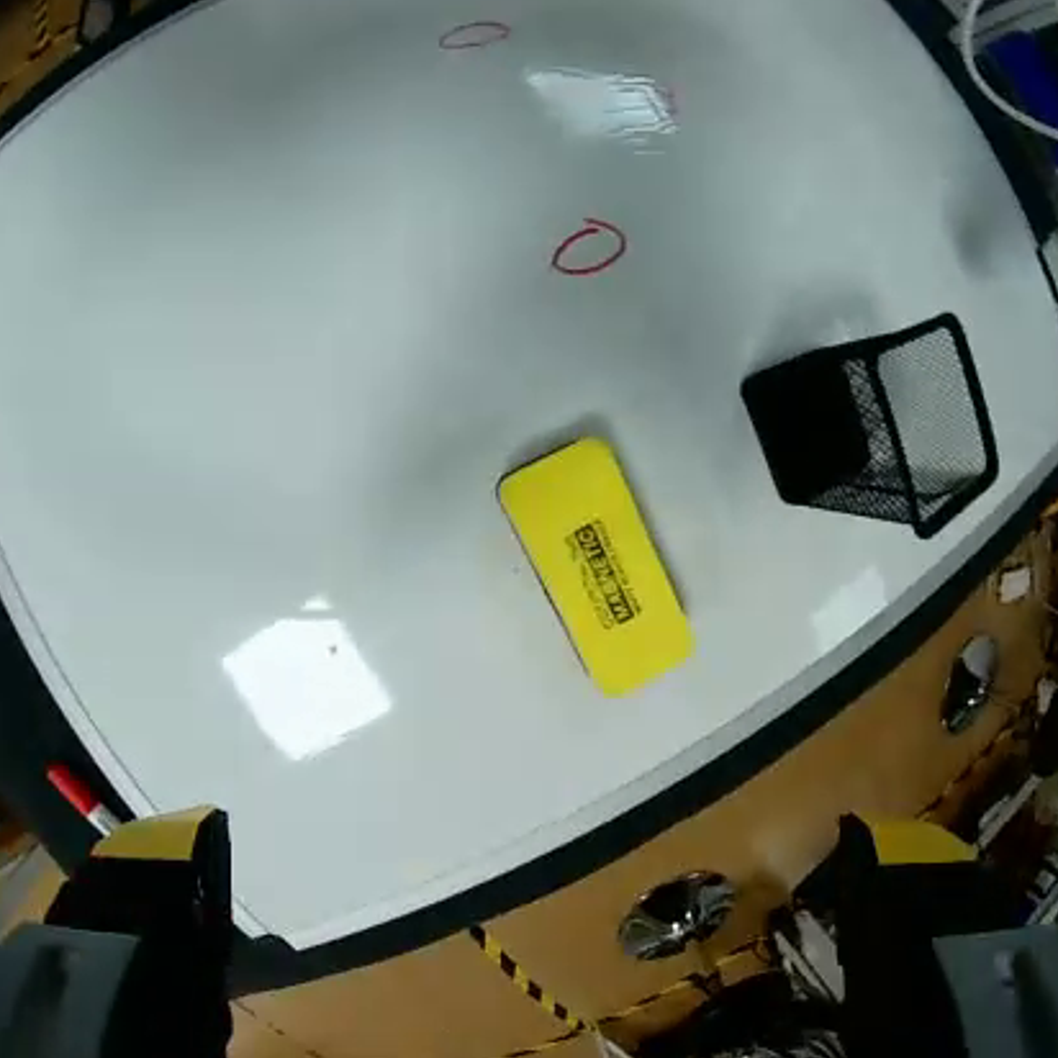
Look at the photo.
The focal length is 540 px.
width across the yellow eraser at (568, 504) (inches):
1.9
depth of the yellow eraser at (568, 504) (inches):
8.6
